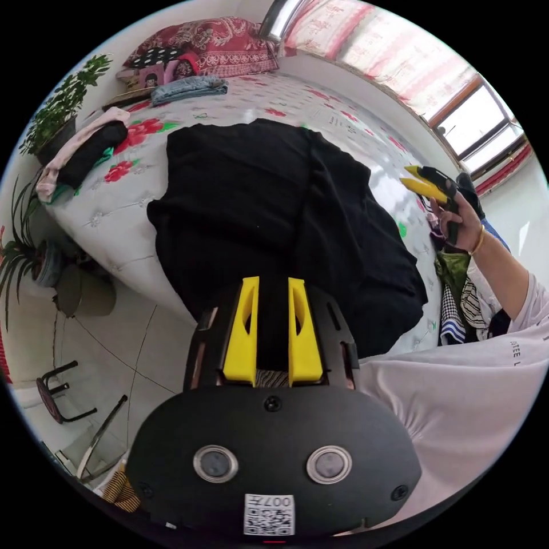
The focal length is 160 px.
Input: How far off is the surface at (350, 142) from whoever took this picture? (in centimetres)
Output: 46.8 centimetres
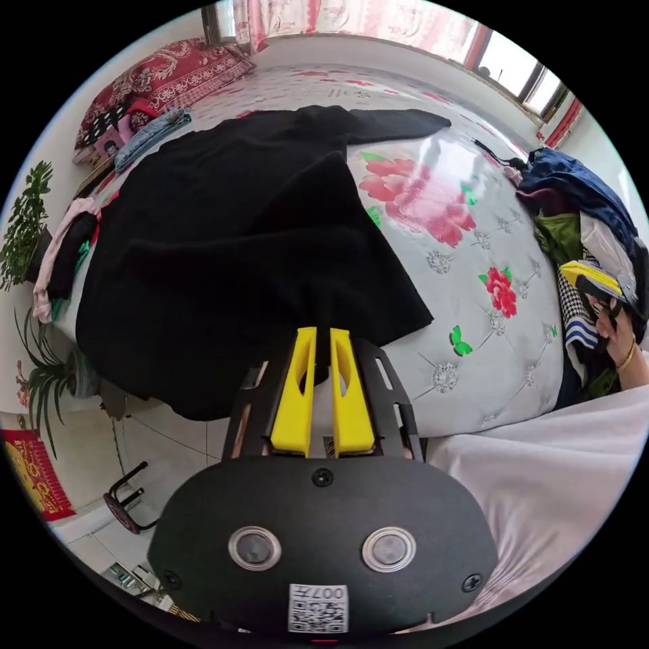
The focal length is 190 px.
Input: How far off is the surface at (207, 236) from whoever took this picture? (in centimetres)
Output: 18.5 centimetres
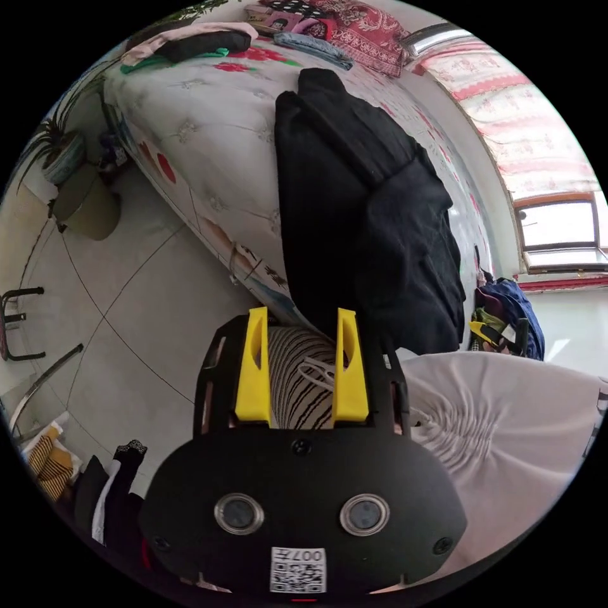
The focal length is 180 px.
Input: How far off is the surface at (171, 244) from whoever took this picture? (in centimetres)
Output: 69.3 centimetres
